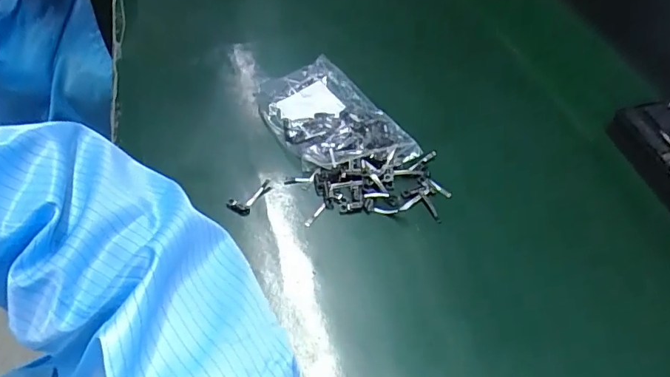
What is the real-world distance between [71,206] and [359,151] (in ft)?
0.66

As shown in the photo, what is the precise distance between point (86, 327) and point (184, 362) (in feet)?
0.17

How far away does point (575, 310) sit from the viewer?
0.32 metres

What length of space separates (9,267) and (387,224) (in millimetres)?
233

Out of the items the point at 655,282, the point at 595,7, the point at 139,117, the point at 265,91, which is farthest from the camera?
the point at 595,7

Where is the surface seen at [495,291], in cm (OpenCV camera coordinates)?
(10.6, 6.8, 32.7)

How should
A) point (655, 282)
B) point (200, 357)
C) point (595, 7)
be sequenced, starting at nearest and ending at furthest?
1. point (200, 357)
2. point (655, 282)
3. point (595, 7)

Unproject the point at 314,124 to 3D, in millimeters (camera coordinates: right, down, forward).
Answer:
(-17, -53, 412)

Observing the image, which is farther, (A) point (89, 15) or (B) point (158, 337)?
(A) point (89, 15)

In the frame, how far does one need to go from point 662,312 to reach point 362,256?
0.657 feet

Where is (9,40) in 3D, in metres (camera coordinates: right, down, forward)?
(-0.480, -0.219, 0.720)

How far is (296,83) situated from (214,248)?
20.4 cm

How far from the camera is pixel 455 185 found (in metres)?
0.39

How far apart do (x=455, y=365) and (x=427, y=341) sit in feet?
0.07

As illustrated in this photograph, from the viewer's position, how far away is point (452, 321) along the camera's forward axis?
0.31 metres

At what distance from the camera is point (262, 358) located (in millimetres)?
234

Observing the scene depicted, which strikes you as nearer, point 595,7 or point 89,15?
point 595,7

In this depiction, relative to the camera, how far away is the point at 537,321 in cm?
31.7

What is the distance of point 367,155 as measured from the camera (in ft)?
1.26

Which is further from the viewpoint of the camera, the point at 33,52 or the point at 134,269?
the point at 33,52

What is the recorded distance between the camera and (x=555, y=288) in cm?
33.1

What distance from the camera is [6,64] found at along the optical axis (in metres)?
0.72

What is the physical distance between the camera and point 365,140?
15.35 inches
